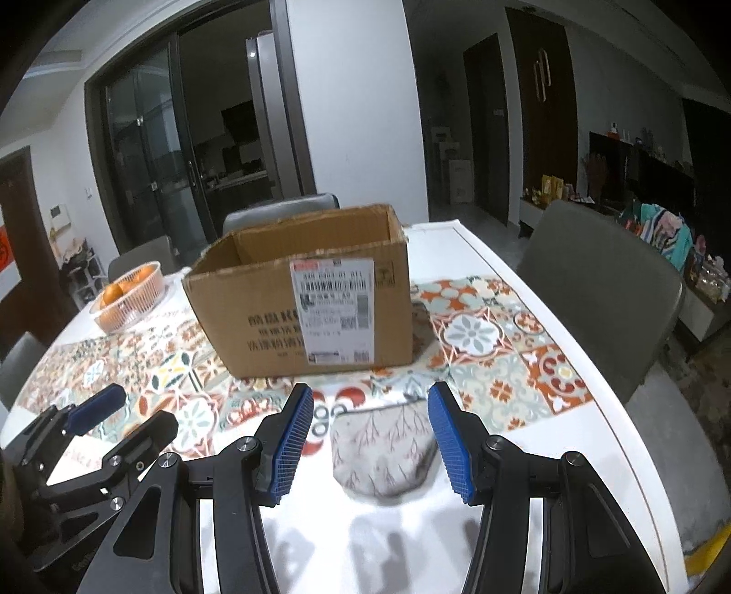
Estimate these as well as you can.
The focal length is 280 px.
Depth-wise, which is further back, the point at (327, 130) or the point at (466, 453)?

point at (327, 130)

Depth-wise, which is further back, the point at (516, 137) or the point at (380, 93)?

point at (516, 137)

Depth-wise, which is further back, the point at (490, 488) or the point at (229, 294)?

point at (229, 294)

At what distance from the camera does the point at (438, 423) appear (cm)?

10.3

Straight-line distance, the point at (438, 423) to the point at (516, 137) (cm)?

275.3

